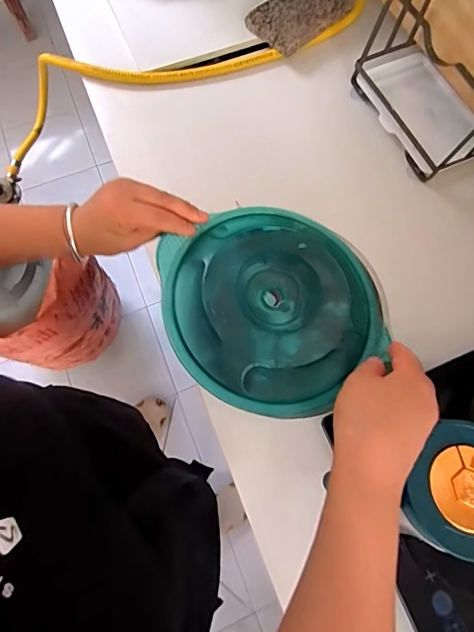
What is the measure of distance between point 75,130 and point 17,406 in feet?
4.92

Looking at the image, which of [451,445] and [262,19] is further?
[262,19]

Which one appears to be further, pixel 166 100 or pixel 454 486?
pixel 166 100

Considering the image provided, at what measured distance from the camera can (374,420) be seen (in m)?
0.30

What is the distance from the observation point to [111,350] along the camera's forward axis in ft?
4.65

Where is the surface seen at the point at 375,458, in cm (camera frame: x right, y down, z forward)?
(9.1, 9.2, 29.9)

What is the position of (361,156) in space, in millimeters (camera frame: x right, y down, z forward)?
(211, -271, 683)

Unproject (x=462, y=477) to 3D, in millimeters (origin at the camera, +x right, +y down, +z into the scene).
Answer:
(177, 123, 358)

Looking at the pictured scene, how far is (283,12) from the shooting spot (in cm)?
69.2

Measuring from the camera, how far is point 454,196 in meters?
0.65

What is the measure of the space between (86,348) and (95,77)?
2.313 feet

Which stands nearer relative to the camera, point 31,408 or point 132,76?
point 31,408

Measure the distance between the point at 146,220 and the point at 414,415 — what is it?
277 mm

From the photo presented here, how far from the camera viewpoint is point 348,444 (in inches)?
12.08

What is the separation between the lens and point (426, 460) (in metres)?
0.36

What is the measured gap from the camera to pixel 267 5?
2.279 feet

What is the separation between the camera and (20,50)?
1.67 meters

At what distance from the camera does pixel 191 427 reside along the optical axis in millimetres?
1372

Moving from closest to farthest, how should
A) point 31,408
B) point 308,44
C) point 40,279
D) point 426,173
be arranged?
point 31,408 → point 426,173 → point 308,44 → point 40,279

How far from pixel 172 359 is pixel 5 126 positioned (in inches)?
46.30

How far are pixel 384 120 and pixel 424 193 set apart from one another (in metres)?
0.14

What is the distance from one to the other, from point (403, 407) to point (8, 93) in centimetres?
196.9

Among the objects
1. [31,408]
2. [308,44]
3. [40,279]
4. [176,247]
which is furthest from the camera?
[40,279]
